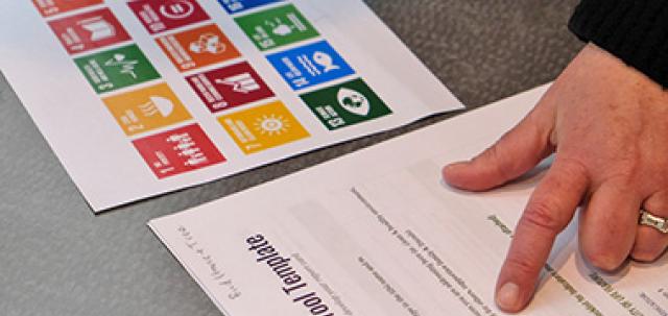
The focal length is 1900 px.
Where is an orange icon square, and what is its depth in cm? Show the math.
Position in the image: (146, 108)
Opposite edges: (109, 110), (185, 107)
Size in pixels = √((185 - 109)² + (110 - 107)²) = 76 px
True size ≈ 4.1 cm
Depth = focal length · true size / size in pixels = 1900 · 4.1 / 76 = 102.5 cm
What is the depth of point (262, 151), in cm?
100.1
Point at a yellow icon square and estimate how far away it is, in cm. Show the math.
Position in the image: (263, 127)
Opposite edges: (224, 127), (303, 127)
Size in pixels = 303 - 224 = 79 px
True size ≈ 4.2 cm
Depth = focal length · true size / size in pixels = 1900 · 4.2 / 79 = 101.0 cm
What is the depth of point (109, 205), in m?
0.963
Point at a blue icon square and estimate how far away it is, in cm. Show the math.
Position in the image: (310, 65)
Opposite edges: (271, 64), (349, 66)
Size in pixels = √((349 - 271)² + (66 - 64)²) = 78 px
True size ≈ 4.3 cm
Depth = focal length · true size / size in pixels = 1900 · 4.3 / 78 = 104.7 cm
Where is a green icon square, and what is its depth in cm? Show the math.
Position in the image: (346, 104)
Opposite edges: (306, 103), (386, 104)
Size in pixels = √((386 - 306)² + (104 - 103)²) = 80 px
True size ≈ 4.4 cm
Depth = focal length · true size / size in pixels = 1900 · 4.4 / 80 = 104.5 cm
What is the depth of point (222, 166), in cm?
99.0
